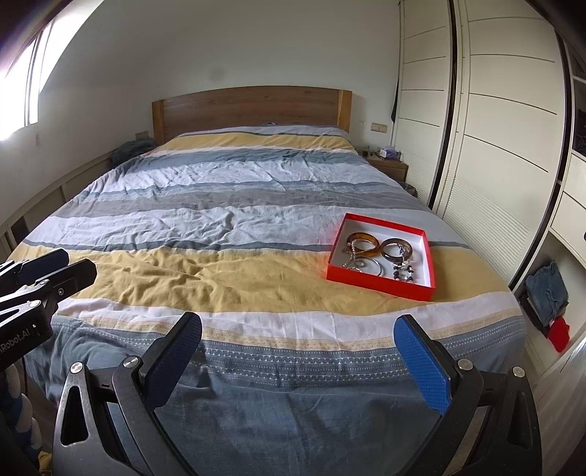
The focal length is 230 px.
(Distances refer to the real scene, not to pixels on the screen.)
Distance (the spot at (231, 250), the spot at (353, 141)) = 195.7 cm
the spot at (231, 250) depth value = 46.1 cm
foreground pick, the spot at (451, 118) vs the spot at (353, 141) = the spot at (451, 118)
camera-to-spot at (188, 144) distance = 140.3 cm
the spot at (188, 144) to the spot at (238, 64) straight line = 89.6 cm
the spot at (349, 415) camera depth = 21.1 cm
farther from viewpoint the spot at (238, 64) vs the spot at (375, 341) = the spot at (238, 64)
